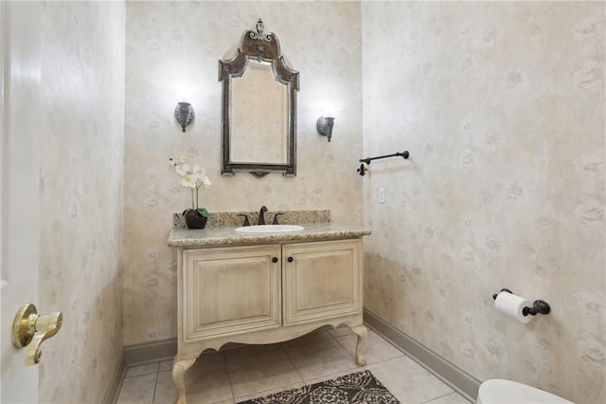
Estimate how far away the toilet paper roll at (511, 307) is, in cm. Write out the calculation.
Opposite edges: (496, 296), (533, 316)
Actual size ≈ 18.7 cm
Apparent size = √((533 − 496)² + (316 − 296)²) = 42 px
Focal length ≈ 290 px
Depth = focal length × actual size ÷ apparent size = 290 × 18.7 ÷ 42 = 129.1 cm
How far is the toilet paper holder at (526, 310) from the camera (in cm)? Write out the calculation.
Opposite edges: (493, 295), (549, 313)
Actual size ≈ 25.6 cm
Apparent size = √((549 − 493)² + (313 − 295)²) = 59 px
Depth = focal length × actual size ÷ apparent size = 290 × 25.6 ÷ 59 = 125.8 cm
